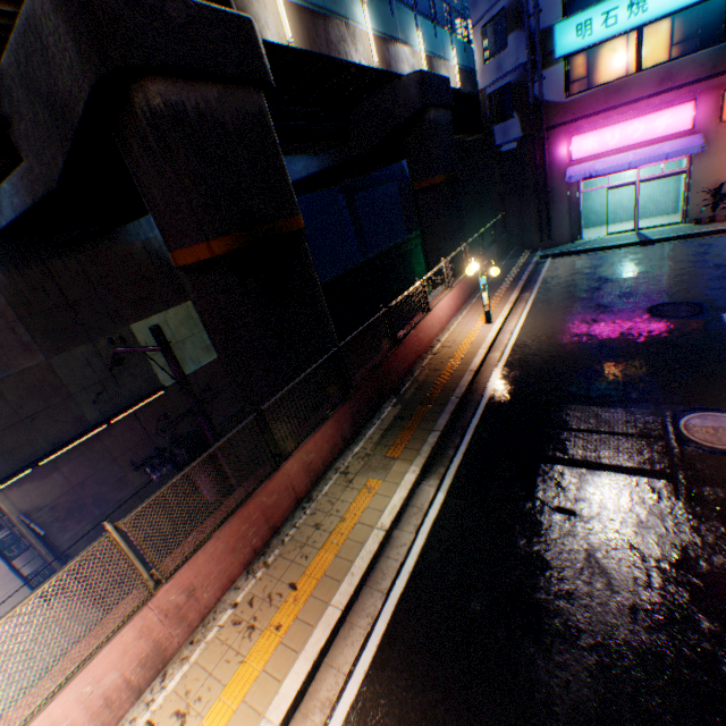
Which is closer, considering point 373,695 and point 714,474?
point 373,695

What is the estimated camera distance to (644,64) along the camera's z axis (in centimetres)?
1583

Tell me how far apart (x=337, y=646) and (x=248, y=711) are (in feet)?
3.98

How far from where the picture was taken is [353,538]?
617cm

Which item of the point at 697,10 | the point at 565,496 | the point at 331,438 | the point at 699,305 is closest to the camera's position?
the point at 565,496

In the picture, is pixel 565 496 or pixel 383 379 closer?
pixel 565 496

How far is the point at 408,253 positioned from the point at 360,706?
39.9m

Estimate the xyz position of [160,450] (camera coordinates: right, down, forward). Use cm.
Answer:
(-580, 252, 1041)

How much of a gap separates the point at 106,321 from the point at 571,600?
16.5 m

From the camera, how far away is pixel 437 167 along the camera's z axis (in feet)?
56.5

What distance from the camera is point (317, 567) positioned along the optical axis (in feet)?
19.2

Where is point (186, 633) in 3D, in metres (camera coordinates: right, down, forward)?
(-2.56, 3.93, 5.28)

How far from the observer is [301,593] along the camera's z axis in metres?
5.50

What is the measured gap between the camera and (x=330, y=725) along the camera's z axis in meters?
4.18

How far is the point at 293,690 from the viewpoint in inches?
173

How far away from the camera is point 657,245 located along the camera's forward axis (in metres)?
16.3

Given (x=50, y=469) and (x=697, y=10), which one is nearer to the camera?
(x=50, y=469)

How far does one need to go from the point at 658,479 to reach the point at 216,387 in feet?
56.7

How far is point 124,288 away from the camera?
14688mm

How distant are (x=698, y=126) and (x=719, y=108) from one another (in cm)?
79

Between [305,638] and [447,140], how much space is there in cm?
2034

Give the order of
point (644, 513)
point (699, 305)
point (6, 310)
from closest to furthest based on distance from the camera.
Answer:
point (644, 513)
point (699, 305)
point (6, 310)

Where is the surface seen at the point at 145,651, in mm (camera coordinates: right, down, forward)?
(-2878, 3824, 4809)
